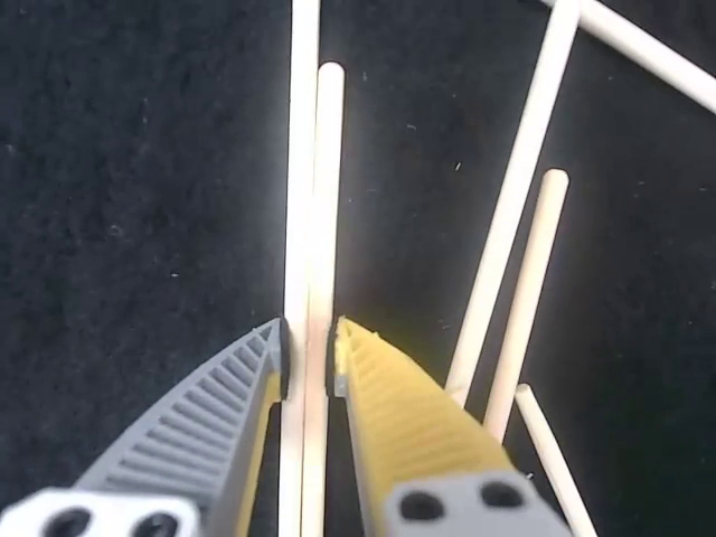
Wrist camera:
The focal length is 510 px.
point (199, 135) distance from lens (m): 0.11
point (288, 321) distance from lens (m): 0.12
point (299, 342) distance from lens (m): 0.12
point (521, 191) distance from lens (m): 0.12
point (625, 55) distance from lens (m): 0.12
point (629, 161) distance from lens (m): 0.12
